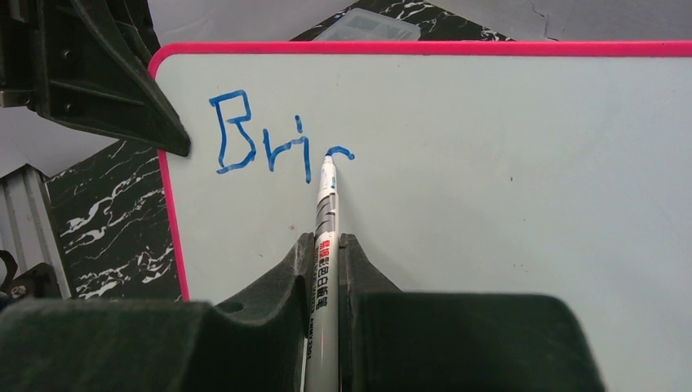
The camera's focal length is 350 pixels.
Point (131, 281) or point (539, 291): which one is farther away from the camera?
point (131, 281)

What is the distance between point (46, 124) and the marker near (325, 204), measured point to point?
590mm

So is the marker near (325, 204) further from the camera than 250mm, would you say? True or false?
false

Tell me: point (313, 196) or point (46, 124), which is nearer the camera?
point (313, 196)

